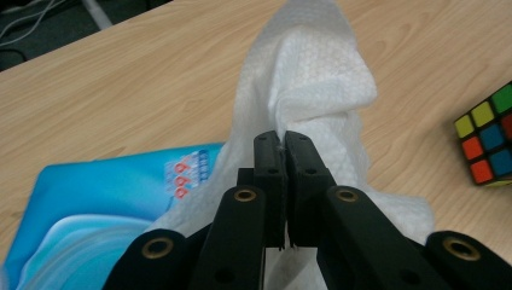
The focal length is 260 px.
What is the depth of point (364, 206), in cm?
6.7
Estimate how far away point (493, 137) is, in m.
0.186
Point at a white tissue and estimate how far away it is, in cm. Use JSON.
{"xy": [306, 83], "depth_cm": 14.1}
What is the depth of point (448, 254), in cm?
5.5
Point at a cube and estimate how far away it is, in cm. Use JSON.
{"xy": [484, 125], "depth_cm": 19.3}
